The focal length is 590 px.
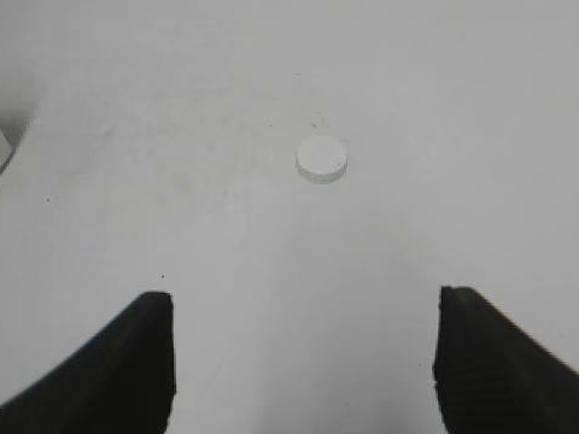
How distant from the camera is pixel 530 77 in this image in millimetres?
521

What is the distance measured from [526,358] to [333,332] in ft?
0.969

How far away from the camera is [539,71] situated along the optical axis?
20.70 inches

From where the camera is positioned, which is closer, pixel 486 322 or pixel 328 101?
pixel 486 322

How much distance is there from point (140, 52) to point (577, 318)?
411 mm

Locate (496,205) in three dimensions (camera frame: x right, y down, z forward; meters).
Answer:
(0.155, -0.009, 0.439)

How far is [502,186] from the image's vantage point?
17.70 inches

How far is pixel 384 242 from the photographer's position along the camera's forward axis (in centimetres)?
41.9

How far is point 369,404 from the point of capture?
1.159 feet

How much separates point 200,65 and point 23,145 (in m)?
0.159

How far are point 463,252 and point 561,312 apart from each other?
0.074 meters

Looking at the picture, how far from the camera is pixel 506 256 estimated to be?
413mm

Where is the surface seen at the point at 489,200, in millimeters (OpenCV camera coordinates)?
(151, -12, 442)

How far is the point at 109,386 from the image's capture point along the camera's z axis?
8.6 cm

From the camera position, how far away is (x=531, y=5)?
582mm

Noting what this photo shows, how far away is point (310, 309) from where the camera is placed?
1.274 feet

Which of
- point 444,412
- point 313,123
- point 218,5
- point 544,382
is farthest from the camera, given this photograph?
point 218,5

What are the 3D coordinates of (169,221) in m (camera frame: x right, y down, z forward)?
(-0.086, 0.003, 0.427)

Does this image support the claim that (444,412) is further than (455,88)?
No

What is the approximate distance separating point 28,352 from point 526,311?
1.039ft

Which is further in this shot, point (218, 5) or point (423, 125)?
point (218, 5)

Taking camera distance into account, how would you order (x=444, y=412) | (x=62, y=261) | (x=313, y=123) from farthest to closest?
1. (x=313, y=123)
2. (x=62, y=261)
3. (x=444, y=412)

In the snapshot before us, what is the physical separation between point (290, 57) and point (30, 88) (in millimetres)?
219
